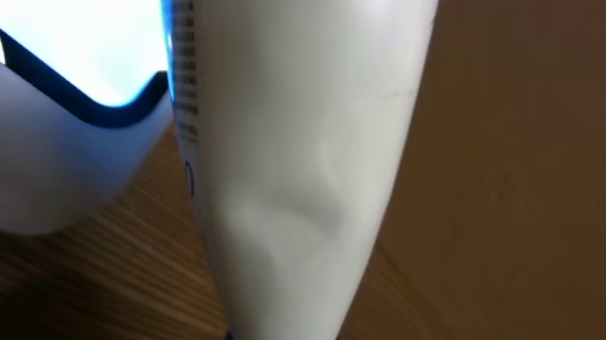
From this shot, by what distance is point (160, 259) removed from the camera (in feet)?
0.61

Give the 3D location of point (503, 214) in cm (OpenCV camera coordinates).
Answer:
(16.0, 3.6, 32.1)

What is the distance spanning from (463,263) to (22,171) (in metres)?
0.37

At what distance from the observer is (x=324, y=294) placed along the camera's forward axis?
6.7cm

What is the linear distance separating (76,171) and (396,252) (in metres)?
0.34

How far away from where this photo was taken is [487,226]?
336mm

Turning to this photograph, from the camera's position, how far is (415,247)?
1.250 ft

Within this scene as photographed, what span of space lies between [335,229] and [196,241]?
0.15 m

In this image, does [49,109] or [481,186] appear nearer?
[49,109]

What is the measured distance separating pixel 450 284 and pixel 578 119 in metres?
0.23

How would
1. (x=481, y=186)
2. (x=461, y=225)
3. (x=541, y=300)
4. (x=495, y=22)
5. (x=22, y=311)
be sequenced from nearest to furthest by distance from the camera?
(x=22, y=311) → (x=495, y=22) → (x=481, y=186) → (x=461, y=225) → (x=541, y=300)

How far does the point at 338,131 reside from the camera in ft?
0.20

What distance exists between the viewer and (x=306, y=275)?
2.58 inches

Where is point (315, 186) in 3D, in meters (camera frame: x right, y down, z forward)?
(0.002, 0.003, 0.063)

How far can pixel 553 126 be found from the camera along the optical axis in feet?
0.83

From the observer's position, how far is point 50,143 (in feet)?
0.34

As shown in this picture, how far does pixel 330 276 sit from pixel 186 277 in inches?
5.82

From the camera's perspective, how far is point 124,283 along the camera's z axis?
168 mm

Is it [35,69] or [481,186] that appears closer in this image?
[35,69]

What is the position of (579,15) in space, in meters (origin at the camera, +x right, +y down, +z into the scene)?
(0.135, -0.075, 0.200)

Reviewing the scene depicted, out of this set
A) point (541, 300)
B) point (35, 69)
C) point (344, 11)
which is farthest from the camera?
point (541, 300)

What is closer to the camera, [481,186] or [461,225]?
[481,186]

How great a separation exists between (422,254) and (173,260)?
10.59 inches
